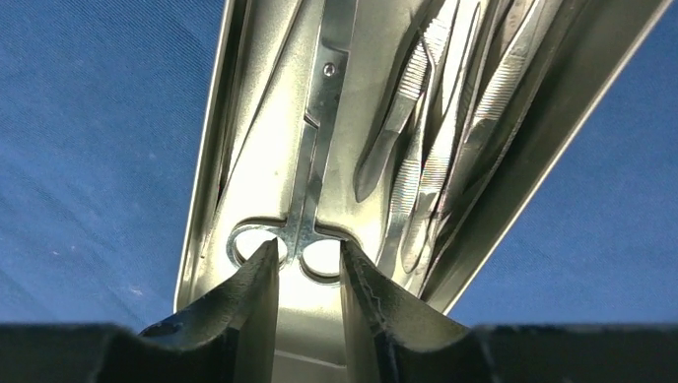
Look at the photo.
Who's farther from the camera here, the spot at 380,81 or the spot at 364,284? the spot at 380,81
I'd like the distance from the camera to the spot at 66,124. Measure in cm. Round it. ~13 cm
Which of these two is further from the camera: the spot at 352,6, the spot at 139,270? the spot at 139,270
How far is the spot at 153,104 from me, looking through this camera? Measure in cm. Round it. ~13 cm
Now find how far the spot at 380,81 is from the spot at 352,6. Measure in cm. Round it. ~2 cm
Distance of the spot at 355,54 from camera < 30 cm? yes
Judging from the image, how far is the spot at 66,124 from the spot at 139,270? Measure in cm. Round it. ~7 cm
